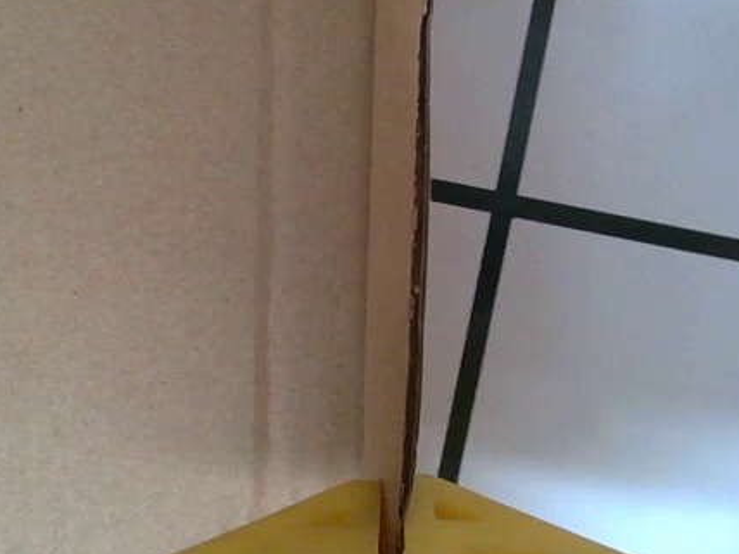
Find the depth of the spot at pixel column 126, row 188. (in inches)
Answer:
4.8 in
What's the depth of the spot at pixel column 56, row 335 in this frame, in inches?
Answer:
4.9 in
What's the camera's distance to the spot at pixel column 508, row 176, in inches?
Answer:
4.8 in
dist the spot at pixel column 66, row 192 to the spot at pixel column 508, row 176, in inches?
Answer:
3.1 in
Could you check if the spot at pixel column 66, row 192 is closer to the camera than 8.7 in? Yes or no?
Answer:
yes
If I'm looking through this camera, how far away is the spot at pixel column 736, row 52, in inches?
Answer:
4.7 in
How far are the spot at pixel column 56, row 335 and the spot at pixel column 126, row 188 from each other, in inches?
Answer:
1.2 in
